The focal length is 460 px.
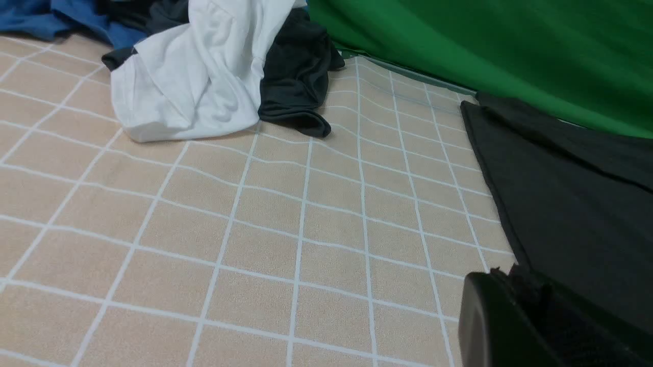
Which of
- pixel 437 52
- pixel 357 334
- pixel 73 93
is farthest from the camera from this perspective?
pixel 437 52

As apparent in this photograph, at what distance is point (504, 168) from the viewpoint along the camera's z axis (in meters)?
0.491

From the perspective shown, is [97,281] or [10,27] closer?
[97,281]

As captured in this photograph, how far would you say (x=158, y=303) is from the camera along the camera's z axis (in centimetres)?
25.4

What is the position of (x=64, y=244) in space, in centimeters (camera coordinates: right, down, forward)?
(-15.1, 3.2, 26.5)

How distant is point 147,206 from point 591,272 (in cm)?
34.8

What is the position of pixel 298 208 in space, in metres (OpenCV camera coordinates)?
(-0.022, 0.015, 0.349)

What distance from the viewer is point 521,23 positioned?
1.877ft

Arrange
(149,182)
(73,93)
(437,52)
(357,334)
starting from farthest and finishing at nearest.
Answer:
(437,52) → (73,93) → (149,182) → (357,334)

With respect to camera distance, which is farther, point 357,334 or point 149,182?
point 149,182

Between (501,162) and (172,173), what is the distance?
342 millimetres

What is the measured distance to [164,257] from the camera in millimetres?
278

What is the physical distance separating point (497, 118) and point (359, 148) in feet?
0.779

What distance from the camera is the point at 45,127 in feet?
1.103

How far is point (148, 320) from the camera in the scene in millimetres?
245

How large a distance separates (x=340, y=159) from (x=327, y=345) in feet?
0.631

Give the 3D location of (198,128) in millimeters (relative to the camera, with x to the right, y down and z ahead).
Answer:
(-107, -50, 379)

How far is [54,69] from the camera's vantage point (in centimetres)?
39.6

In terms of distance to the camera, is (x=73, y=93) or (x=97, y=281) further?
(x=73, y=93)

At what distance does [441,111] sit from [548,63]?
16.8 cm

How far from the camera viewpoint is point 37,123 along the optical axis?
337 mm

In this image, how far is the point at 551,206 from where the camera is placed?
1.492 feet

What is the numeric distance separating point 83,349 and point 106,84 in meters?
0.256
